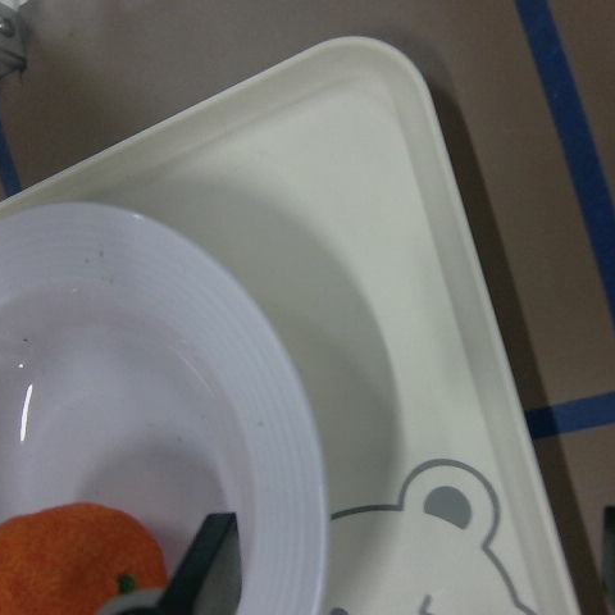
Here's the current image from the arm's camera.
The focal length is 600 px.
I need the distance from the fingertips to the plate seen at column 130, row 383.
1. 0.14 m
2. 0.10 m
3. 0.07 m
1. 0.14 m
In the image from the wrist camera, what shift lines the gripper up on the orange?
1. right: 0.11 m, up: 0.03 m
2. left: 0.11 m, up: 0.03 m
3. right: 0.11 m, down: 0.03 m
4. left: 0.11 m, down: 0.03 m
4. left: 0.11 m, down: 0.03 m
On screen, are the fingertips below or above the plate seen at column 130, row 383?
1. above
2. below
2. below
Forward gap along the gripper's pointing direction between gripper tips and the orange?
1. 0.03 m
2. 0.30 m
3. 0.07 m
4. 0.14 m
1. 0.03 m
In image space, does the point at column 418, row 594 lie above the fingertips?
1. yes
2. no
2. no
